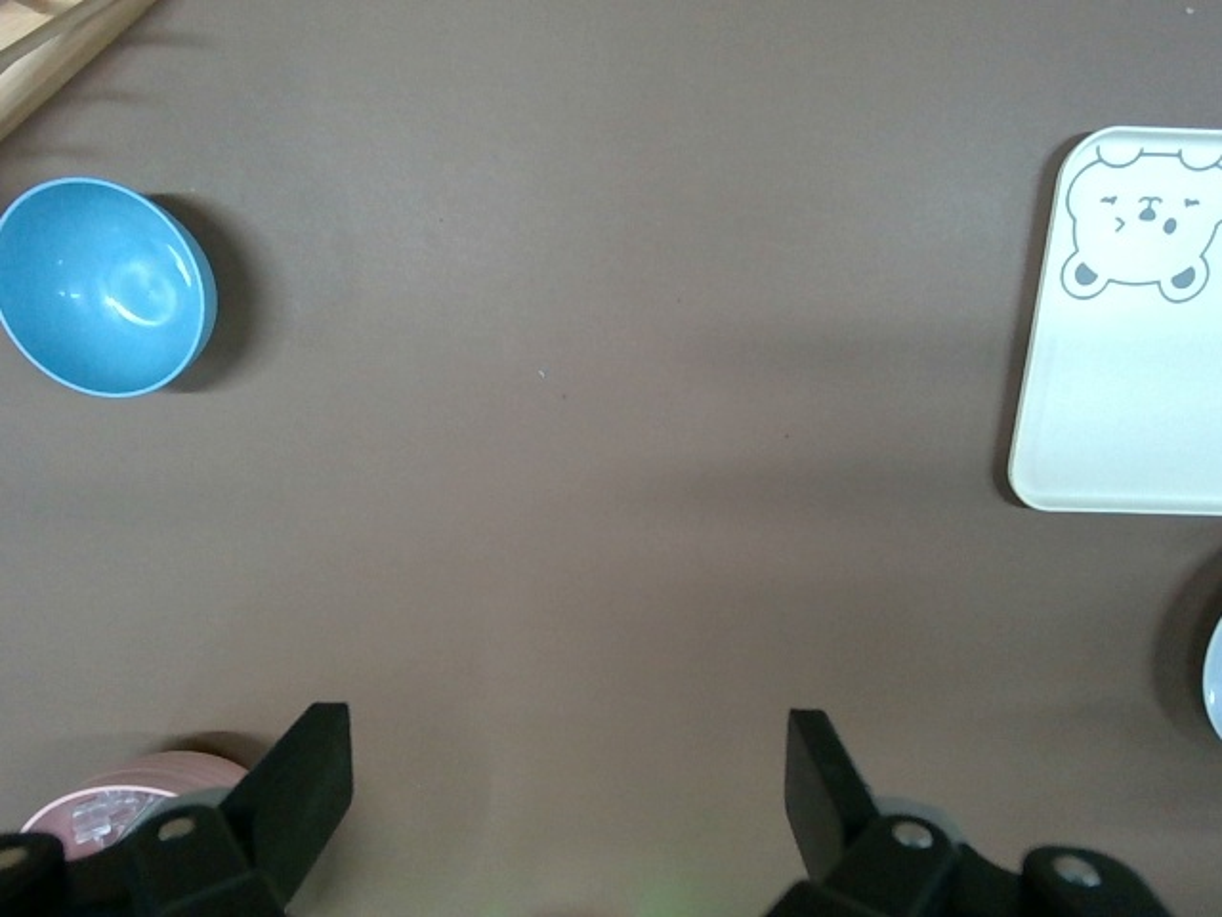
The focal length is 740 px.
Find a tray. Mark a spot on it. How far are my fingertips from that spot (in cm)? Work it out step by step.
Where the fingertips would meet: pixel (570, 747), depth ~ 16.4 cm
Tray: pixel (1117, 430), depth ~ 54.3 cm
Ahead = object depth - fingertip depth = 54.3 - 16.4 = 37.9 cm
Right of the fingertips ~ 38.1 cm
Down from the fingertips ~ -8.9 cm
Total distance = sqrt(ahead**2 + right**2 + down**2) = sqrt(37.9**2 + 38.1**2 + (-8.9)**2) = 54.5 cm
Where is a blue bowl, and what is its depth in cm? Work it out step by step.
Pixel: (107, 287)
Edge pixels: (107, 182), (107, 396)
Apparent size = 396 - 182 = 214 px
Actual size ~ 13.6 cm
Depth = focal length * actual size / apparent size = 740 * 13.6 / 214 = 47.0 cm
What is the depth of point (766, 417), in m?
0.542
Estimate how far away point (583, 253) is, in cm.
51.2
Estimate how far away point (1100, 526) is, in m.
0.565
